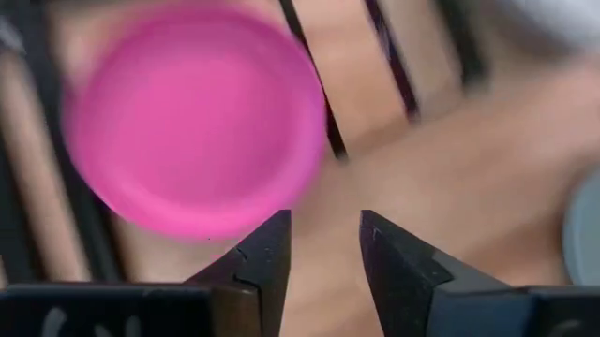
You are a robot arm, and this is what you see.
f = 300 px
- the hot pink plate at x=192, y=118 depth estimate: 26 cm.
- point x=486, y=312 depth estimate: 4 cm.
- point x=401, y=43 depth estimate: 30 cm.
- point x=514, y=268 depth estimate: 29 cm.
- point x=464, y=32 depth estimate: 31 cm.
